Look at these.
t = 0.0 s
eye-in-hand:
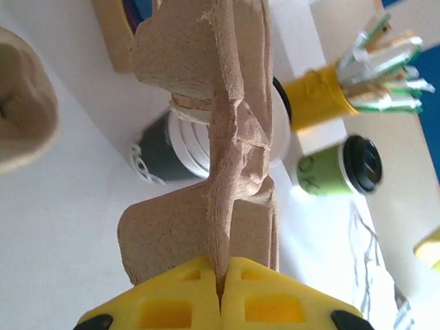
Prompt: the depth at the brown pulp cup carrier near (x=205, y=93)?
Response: Roughly 112 mm.

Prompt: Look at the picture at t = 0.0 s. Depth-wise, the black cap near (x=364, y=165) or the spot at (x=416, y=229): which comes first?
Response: The black cap near (x=364, y=165) is nearer.

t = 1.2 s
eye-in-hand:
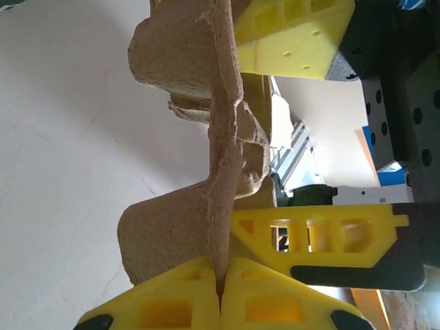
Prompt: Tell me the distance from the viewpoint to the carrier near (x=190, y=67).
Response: The depth is 107 mm.

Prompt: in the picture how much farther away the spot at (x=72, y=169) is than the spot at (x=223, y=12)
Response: I'd say 247 mm.

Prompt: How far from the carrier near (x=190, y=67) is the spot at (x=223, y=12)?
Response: Roughly 22 mm.

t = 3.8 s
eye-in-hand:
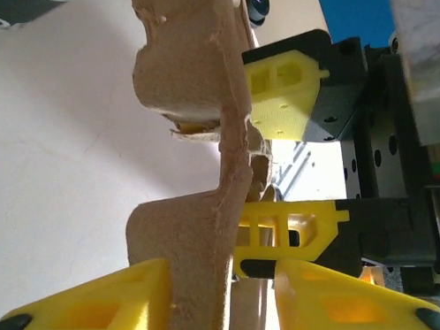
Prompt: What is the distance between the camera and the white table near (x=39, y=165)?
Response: Maybe 315 mm.

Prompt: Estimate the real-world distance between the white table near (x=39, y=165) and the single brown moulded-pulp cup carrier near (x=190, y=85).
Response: Around 257 mm, point to point.

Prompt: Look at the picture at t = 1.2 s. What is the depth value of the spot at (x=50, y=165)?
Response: The camera is 321 mm from the spot at (x=50, y=165).

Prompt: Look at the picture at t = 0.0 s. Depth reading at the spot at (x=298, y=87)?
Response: It's about 554 mm away.

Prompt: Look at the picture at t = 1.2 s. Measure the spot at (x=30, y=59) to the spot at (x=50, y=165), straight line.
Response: My estimate is 102 mm.

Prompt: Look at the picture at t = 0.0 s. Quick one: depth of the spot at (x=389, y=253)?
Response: Depth: 773 mm.

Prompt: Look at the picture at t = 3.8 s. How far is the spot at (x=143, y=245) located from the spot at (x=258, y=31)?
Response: About 728 mm, straight-line.

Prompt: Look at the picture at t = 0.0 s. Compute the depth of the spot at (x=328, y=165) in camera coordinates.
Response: Around 512 mm.

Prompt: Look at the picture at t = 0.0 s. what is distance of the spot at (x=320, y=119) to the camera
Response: I'd estimate 559 mm.

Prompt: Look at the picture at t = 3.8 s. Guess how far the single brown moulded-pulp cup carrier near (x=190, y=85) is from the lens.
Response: 111 mm.

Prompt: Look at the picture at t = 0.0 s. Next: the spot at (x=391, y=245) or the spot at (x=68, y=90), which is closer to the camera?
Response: It looks like the spot at (x=68, y=90) is nearer.

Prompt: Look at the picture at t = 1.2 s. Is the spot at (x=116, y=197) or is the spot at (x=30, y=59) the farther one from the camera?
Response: That would be the spot at (x=116, y=197).

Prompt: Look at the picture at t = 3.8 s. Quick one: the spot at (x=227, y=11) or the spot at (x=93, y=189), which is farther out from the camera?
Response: Looks like the spot at (x=93, y=189).

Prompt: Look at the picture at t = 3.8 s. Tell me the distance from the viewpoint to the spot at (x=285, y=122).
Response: Somewhere near 157 mm.

